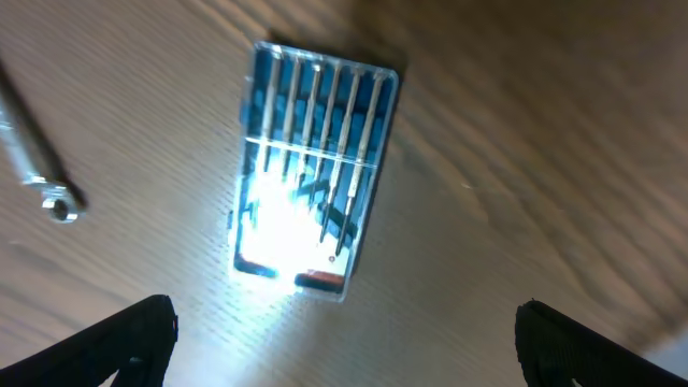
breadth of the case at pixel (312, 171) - 7.5 centimeters
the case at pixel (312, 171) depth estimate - 18.8 centimeters
